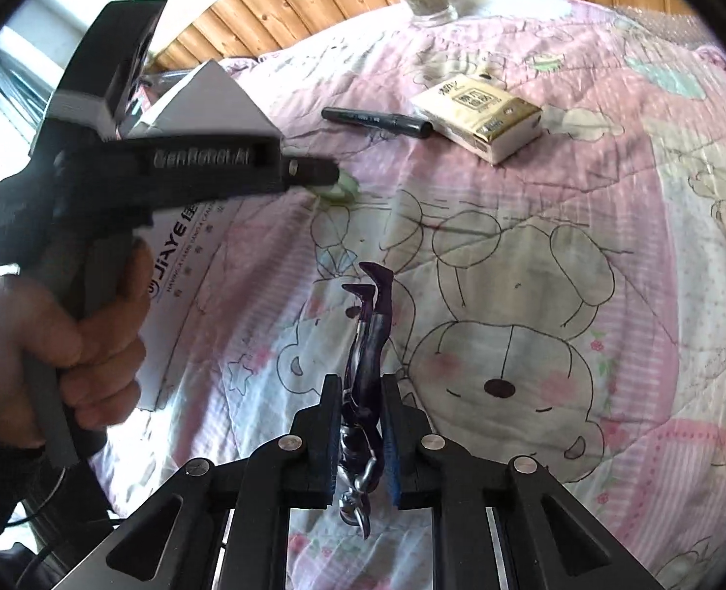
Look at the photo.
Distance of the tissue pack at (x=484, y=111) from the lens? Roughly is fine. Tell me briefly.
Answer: About 15 cm from the camera.
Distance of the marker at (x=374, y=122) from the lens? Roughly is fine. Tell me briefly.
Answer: About 21 cm from the camera.
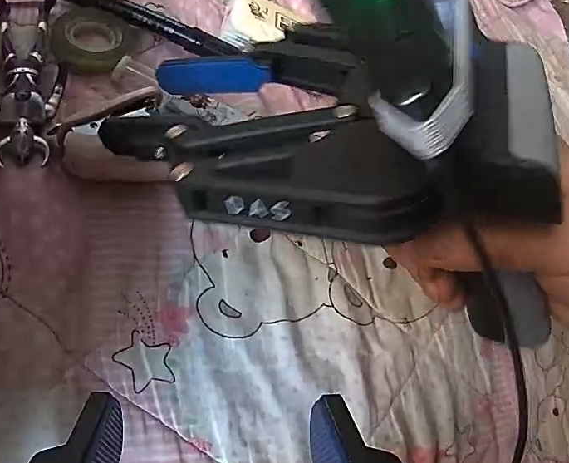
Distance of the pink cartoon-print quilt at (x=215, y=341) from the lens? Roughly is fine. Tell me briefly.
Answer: About 23 cm from the camera.
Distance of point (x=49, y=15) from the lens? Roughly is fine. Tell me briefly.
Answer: About 26 cm from the camera.
